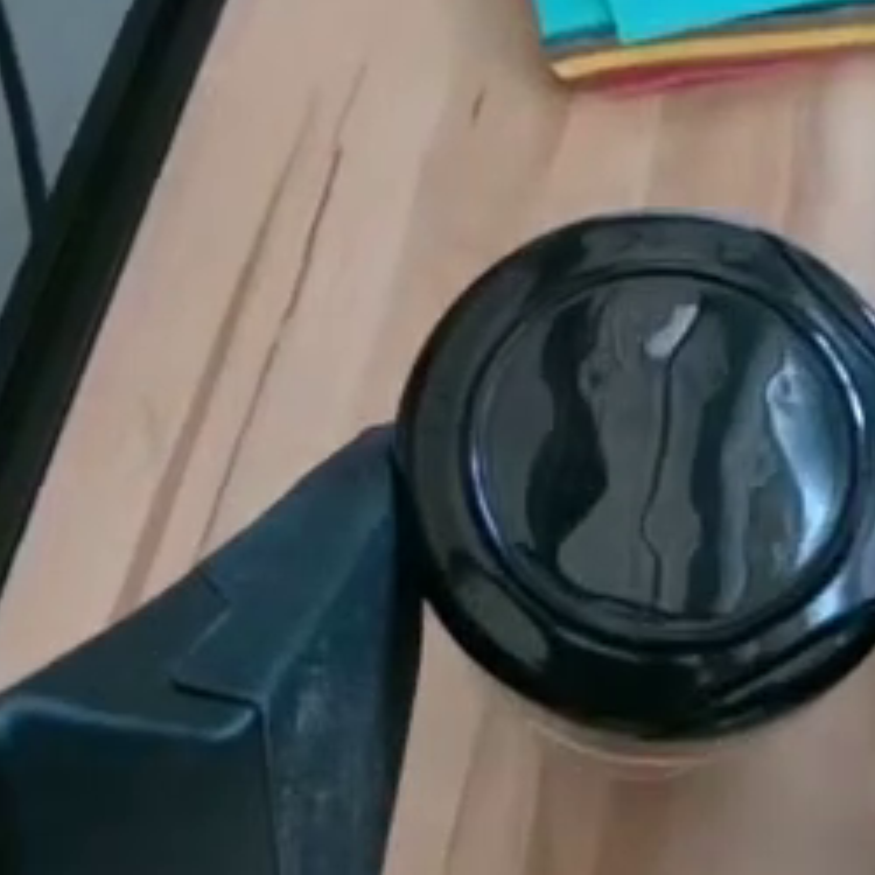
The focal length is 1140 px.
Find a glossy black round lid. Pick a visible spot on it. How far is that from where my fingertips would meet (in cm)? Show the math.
Where the fingertips would meet: at (656, 474), depth ~ 10.9 cm
Glossy black round lid: at (670, 488), depth ~ 8.7 cm
Forward = object depth - fingertip depth = 8.7 - 10.9 = -2.2 cm
Right of the fingertips ~ -0.1 cm
Down from the fingertips ~ -0.3 cm
Total distance = sqrt(forward**2 + right**2 + down**2) = sqrt((-2.2)**2 + (-0.1)**2 + (-0.3)**2) = 2.2 cm
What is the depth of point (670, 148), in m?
0.23
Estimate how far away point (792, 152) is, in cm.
22.3
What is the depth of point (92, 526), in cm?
20.0
